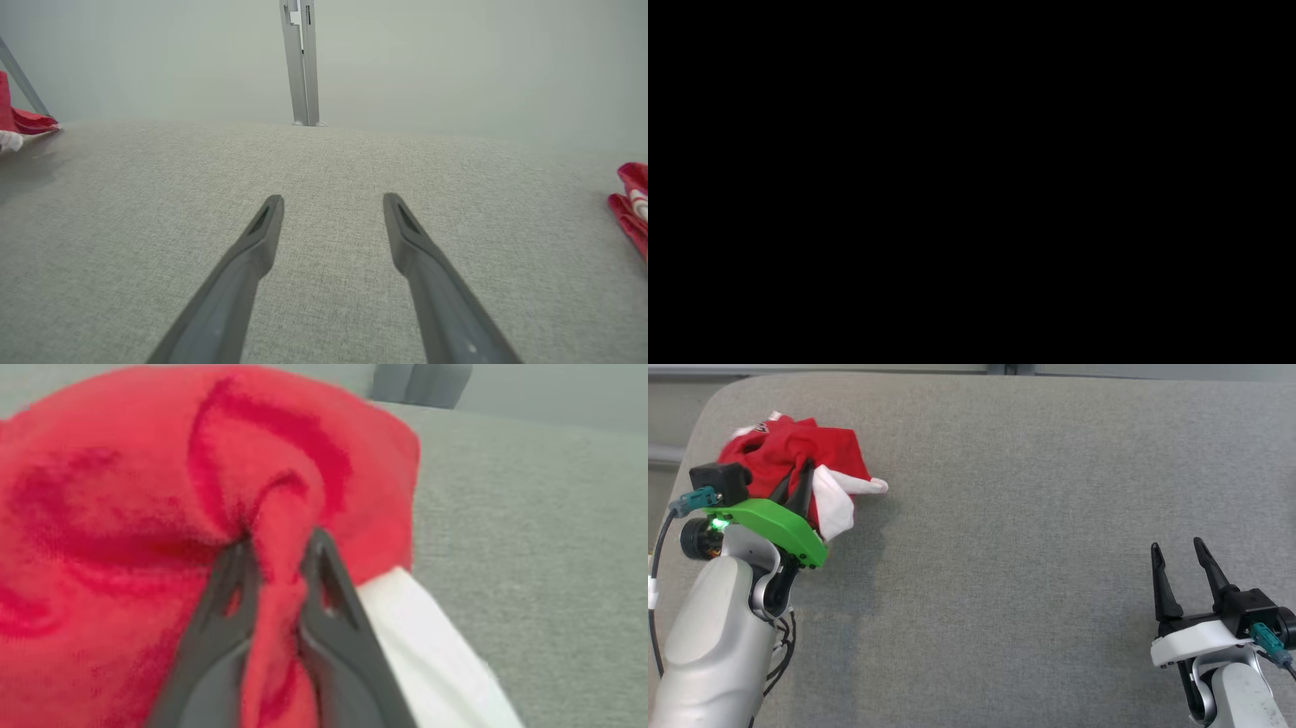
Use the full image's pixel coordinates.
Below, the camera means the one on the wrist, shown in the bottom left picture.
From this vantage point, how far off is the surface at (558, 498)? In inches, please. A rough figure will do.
13 inches.

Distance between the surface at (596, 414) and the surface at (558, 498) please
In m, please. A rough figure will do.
0.47 metres.

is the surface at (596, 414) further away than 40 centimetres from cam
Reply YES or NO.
YES.

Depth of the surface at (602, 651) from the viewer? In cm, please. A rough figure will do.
26 centimetres.

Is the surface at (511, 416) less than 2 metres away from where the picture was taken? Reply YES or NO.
YES.

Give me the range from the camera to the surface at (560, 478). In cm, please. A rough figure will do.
33 centimetres.

